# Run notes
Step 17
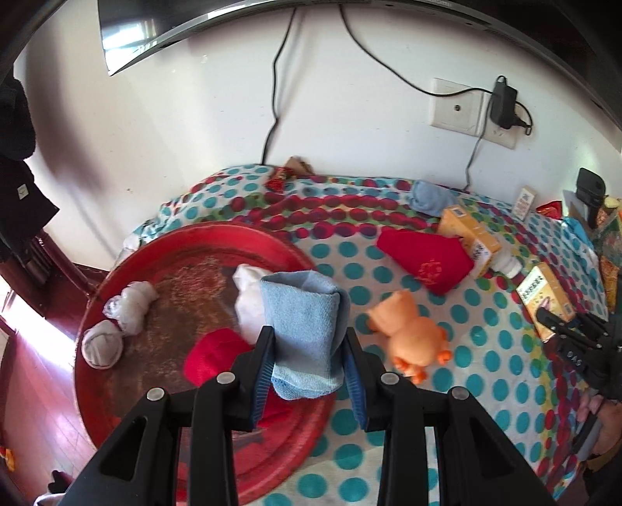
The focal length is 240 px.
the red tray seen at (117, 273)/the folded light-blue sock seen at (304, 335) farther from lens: the red tray
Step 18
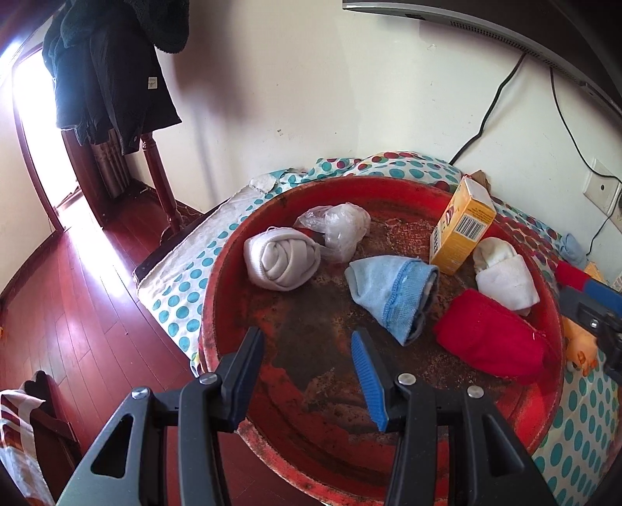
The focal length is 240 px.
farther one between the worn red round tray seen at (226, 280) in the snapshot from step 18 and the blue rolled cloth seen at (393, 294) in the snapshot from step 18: the worn red round tray
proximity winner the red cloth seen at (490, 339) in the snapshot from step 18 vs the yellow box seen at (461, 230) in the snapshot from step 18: the red cloth
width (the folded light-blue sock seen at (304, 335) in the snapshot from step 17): 3.2 centimetres
